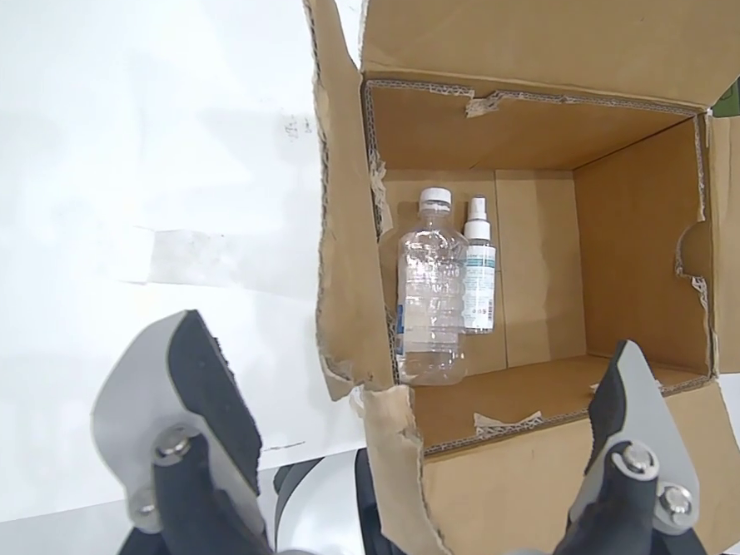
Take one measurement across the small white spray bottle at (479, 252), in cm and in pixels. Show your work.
True size: about 13.9 cm
Edge pixels: (479, 333), (480, 195)
Size in pixels = sqrt((480 - 479)^2 + (333 - 195)^2) = 138 px
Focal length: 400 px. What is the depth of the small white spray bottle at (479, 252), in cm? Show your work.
Distance from the camera = focal length * true size / size in pixels = 400 * 13.9 / 138 = 40.3 cm
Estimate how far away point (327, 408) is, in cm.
38.9
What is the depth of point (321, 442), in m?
0.389
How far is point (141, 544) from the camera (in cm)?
7.7
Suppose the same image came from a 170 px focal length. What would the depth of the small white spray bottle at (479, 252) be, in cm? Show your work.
Distance from the camera = focal length * true size / size in pixels = 170 * 13.9 / 138 = 17.1 cm
